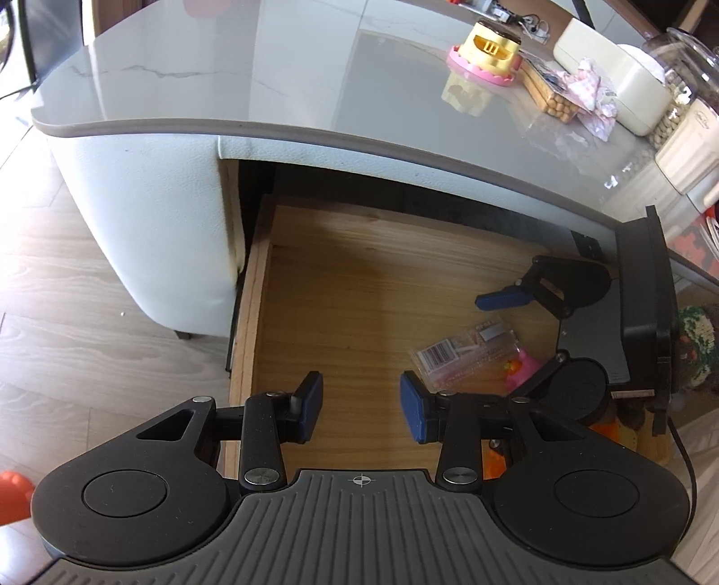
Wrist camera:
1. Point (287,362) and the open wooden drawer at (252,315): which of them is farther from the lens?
Point (287,362)
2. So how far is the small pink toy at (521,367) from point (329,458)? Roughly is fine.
Around 18 cm
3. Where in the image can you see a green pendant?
I can't see the green pendant here.
